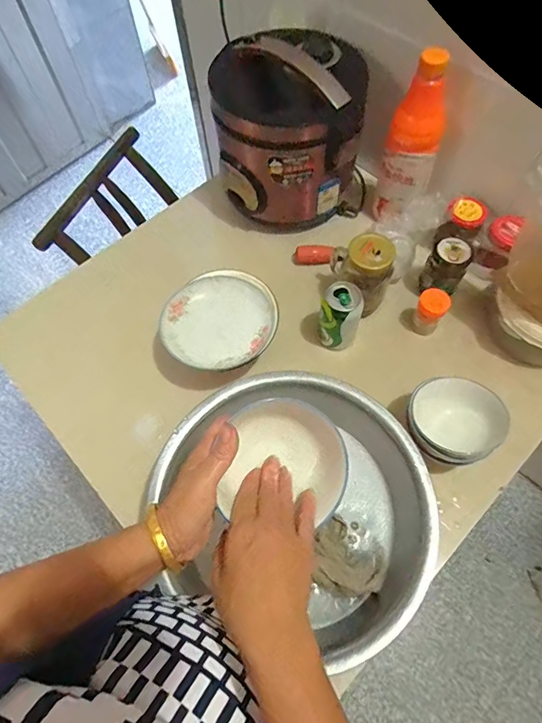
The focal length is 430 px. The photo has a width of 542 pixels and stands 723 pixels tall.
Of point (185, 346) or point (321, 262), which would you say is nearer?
point (185, 346)

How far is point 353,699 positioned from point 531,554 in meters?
0.597

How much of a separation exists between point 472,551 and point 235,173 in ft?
3.687

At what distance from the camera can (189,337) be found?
0.683 m

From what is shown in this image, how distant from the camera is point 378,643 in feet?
1.548

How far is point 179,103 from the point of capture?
7.041 feet

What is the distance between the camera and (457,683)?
3.409ft

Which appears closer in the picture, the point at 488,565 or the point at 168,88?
the point at 488,565

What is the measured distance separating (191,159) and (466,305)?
59.18 inches

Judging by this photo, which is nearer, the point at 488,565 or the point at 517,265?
the point at 517,265

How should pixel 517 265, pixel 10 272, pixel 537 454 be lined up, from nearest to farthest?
pixel 517 265
pixel 537 454
pixel 10 272

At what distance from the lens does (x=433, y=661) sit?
106.4 cm

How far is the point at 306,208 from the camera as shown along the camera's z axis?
2.684ft

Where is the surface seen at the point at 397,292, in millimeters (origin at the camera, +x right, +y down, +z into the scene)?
(230, -126, 790)

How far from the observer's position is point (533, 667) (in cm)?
105.0

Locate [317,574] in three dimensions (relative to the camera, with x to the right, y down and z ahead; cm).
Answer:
(5.6, 26.0, 53.0)

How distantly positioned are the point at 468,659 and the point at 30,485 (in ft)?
4.129

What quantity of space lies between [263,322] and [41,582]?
453mm

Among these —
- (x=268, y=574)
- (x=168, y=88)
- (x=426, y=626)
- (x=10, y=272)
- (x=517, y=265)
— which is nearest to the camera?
(x=268, y=574)

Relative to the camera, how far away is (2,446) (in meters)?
1.331

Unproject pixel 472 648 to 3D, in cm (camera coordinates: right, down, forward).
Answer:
(49.7, 70.7, 106.9)

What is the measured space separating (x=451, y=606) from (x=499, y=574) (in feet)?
0.522

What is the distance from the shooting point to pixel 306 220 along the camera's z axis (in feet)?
2.798
